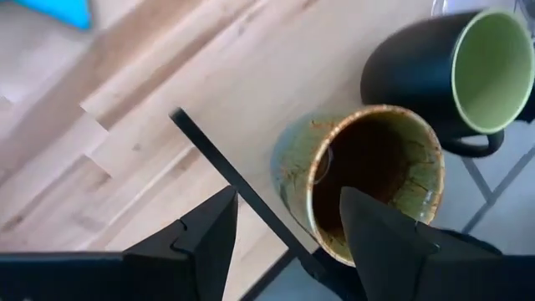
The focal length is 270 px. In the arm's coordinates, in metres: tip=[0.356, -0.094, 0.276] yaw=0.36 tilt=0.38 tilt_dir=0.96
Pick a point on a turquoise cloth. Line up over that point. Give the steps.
Turquoise cloth: pixel (65, 13)
Going straight down, the gripper lands at: (211, 139)
Offset right in the picture ≈ -0.160 m
Offset up in the picture ≈ 0.148 m
Picture right, in the arm's axes = (cos(yaw), sin(yaw)) = (cos(0.36), sin(0.36)) = (0.936, 0.352)
Picture up, in the arm's axes = (-sin(yaw), cos(yaw)) = (-0.352, 0.936)
Move = offset right · picture right + offset up · picture up = -0.160 · (0.936, 0.352) + 0.148 · (-0.352, 0.936) = (-0.202, 0.082) m
New position = tip + move = (0.356, -0.094) + (-0.202, 0.082) = (0.154, -0.012) m
Length of the move = √((-0.202)² + 0.082²) = 0.218 m
Lined up before moving (within 0.02 m)? 0.218 ≥ 0.02, so no
